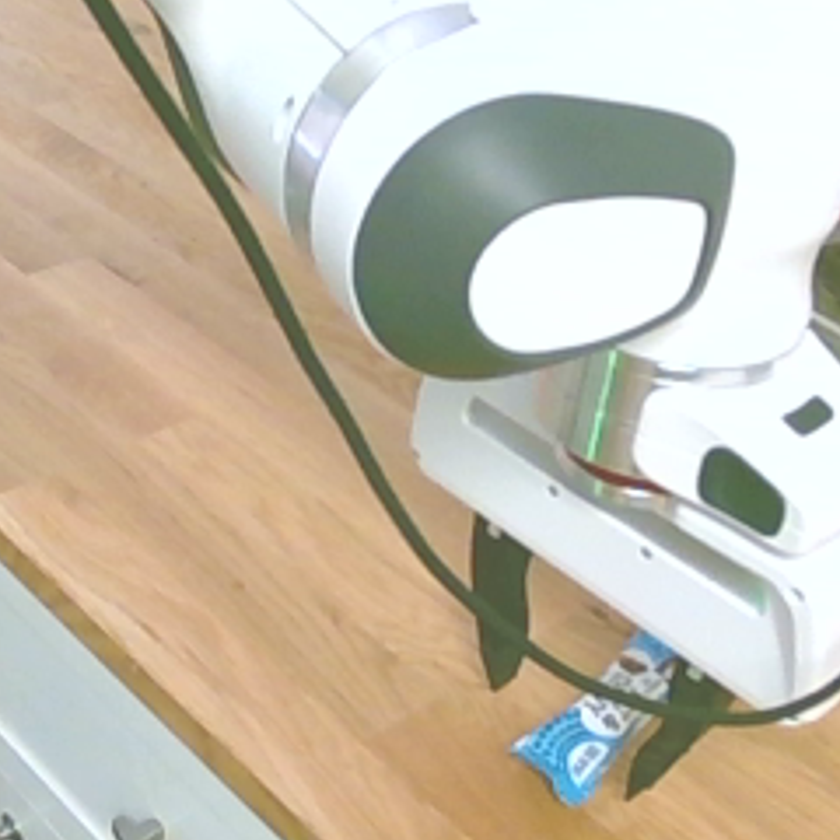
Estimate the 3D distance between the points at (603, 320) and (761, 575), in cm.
13.4
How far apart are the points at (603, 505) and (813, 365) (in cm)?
9.0
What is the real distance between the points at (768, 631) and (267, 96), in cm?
24.0
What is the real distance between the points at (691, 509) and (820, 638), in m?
0.059
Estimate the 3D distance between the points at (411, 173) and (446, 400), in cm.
20.7
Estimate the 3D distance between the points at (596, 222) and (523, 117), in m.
0.033
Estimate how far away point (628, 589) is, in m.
0.507
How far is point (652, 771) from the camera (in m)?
0.550
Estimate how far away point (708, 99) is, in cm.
36.3
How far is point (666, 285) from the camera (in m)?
0.372
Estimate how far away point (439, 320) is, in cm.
35.7
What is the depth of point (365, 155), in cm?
35.2
